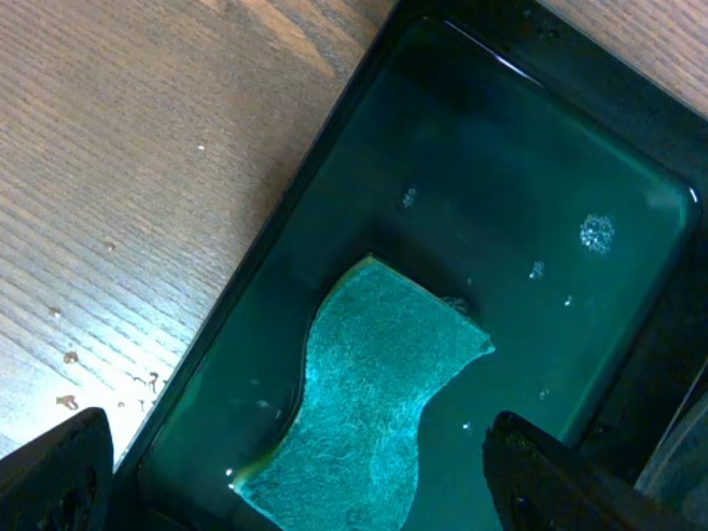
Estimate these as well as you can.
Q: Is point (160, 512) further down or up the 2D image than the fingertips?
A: down
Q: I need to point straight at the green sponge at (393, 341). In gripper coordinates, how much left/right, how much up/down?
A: right by 3.9cm, down by 4.3cm
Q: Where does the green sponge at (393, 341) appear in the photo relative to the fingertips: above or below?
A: above
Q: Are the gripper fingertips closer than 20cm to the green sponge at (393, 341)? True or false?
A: true
